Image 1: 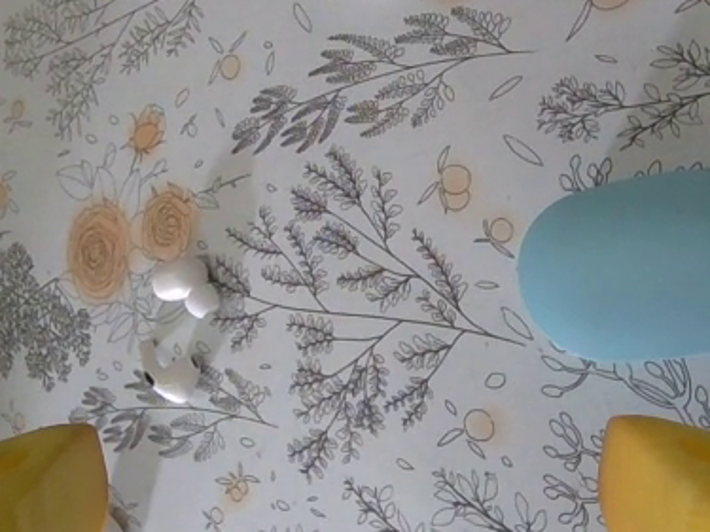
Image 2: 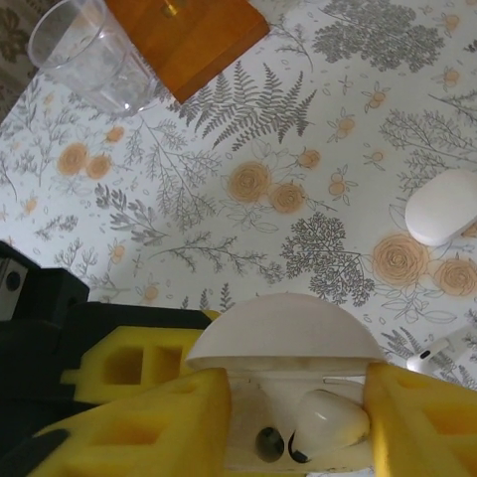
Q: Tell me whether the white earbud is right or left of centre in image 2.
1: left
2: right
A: 2
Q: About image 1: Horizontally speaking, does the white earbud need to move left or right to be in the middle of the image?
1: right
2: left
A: 1
